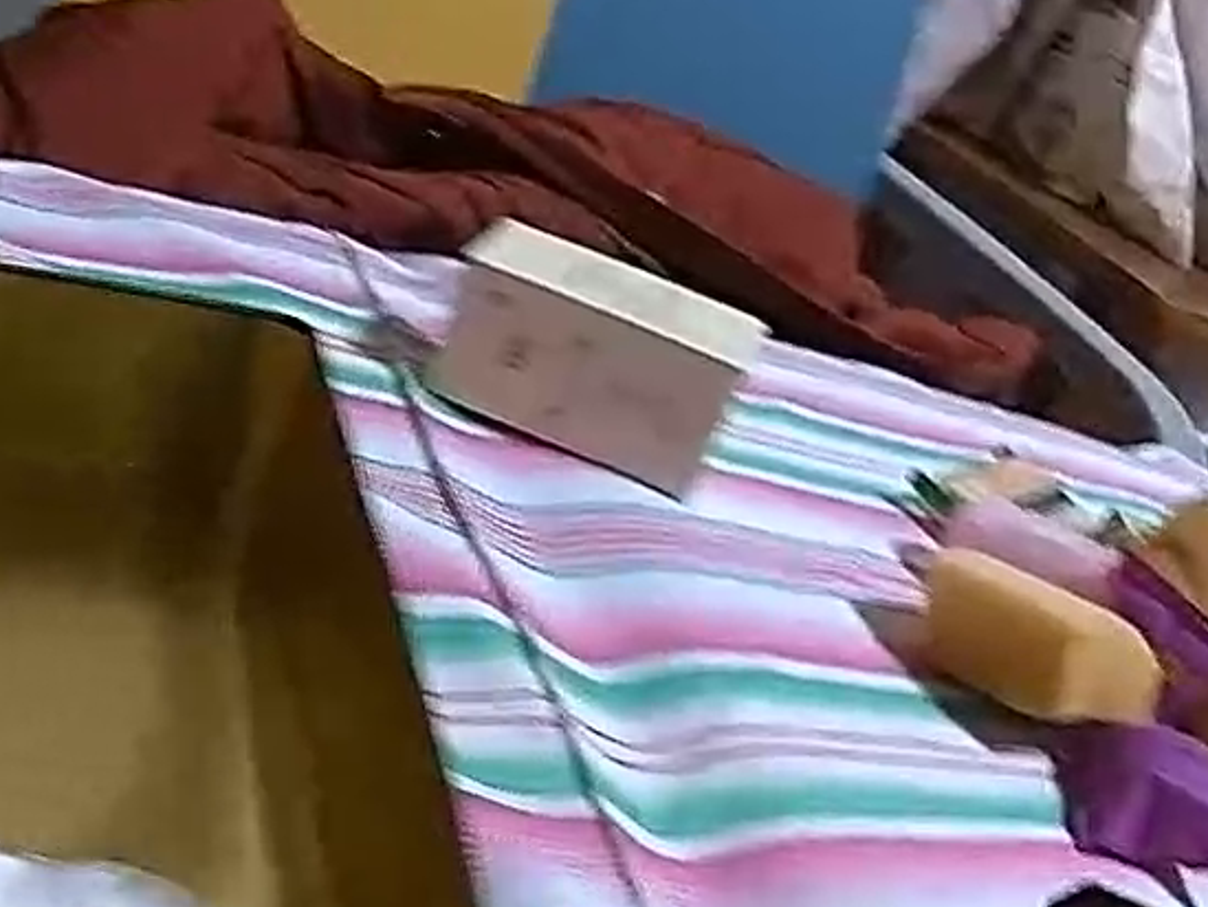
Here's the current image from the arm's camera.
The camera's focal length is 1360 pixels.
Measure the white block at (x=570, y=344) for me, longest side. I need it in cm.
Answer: 9.2 centimetres
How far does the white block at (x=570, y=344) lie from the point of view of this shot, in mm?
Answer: 418 millimetres
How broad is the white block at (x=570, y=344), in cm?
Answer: 6.5 centimetres
